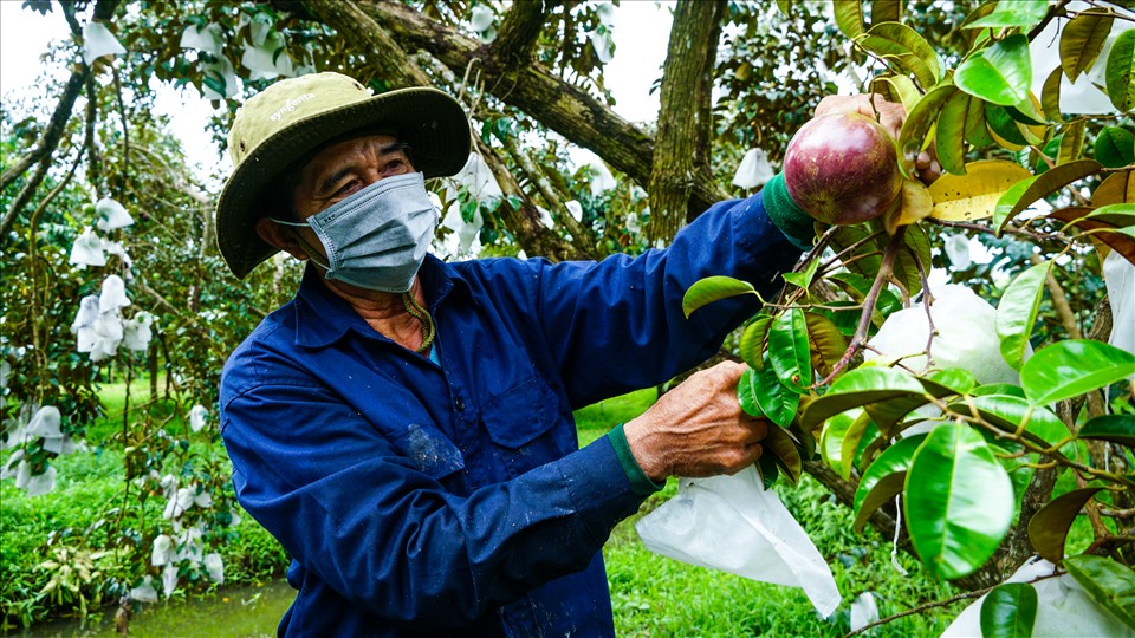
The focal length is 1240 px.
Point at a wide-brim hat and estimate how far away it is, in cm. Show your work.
Location: (311, 129)
Edges: (221, 193), (448, 96)
Apparent size = √((448 − 221)² + (193 − 96)²) = 247 px
Physical size ≈ 29.0 cm
Distance = focal length × physical size / apparent size = 1240 × 29.0 / 247 = 145.6 cm
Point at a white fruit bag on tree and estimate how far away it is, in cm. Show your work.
Location: (739, 535)
Edges: (663, 505), (834, 578)
Apparent size = √((834 − 663)² + (578 − 505)²) = 186 px
Physical size ≈ 18.1 cm
Distance = focal length × physical size / apparent size = 1240 × 18.1 / 186 = 120.7 cm
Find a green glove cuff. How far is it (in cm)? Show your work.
Location: (787, 214)
Edges: (769, 180), (809, 248)
Apparent size = √((809 − 769)² + (248 − 180)²) = 79 px
Physical size ≈ 7.8 cm
Distance = focal length × physical size / apparent size = 1240 × 7.8 / 79 = 122.4 cm
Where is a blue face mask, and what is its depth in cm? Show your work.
Location: (377, 234)
Edges: (319, 265), (432, 202)
Apparent size = √((432 − 319)² + (265 − 202)²) = 129 px
Physical size ≈ 15.0 cm
Distance = focal length × physical size / apparent size = 1240 × 15.0 / 129 = 144.2 cm
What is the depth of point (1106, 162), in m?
0.954
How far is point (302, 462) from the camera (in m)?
1.239
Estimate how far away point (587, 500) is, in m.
1.170
